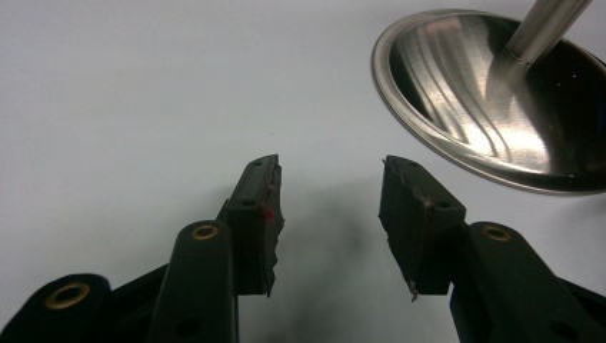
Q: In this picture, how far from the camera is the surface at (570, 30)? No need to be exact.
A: Approximately 213 mm.
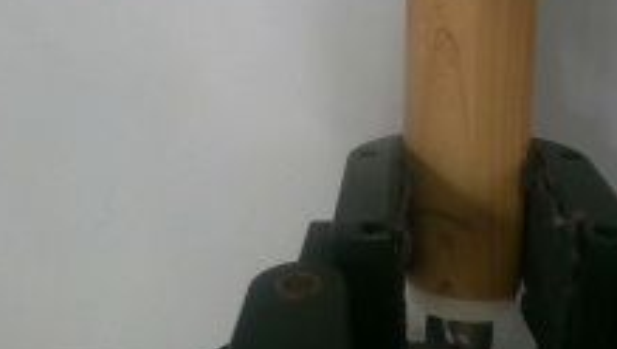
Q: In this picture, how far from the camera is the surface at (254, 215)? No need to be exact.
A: Approximately 143 mm.
